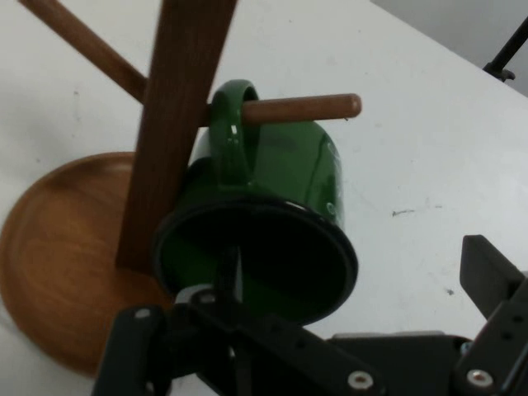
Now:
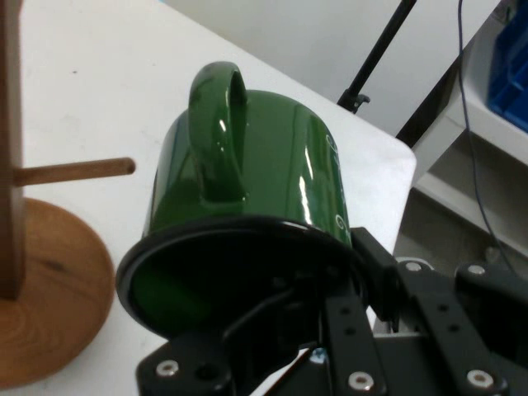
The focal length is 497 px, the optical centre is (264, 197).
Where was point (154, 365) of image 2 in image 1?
on the gripper
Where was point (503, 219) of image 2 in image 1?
out of view
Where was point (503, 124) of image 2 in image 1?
out of view
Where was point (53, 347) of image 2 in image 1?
hidden
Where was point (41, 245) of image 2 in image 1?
hidden
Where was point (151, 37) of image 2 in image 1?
out of view
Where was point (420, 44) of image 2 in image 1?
out of view
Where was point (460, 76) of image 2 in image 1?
out of view
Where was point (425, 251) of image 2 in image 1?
out of view
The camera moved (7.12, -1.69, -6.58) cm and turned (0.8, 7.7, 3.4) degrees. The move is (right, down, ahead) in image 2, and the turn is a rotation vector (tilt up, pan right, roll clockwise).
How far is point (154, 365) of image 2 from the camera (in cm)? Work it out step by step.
Same point in image 1: it moves with the camera, so can't triangulate
Depth: about 11.1 cm
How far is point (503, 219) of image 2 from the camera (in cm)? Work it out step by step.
Same point in image 1: out of view, so can't triangulate
Depth: about 127.1 cm
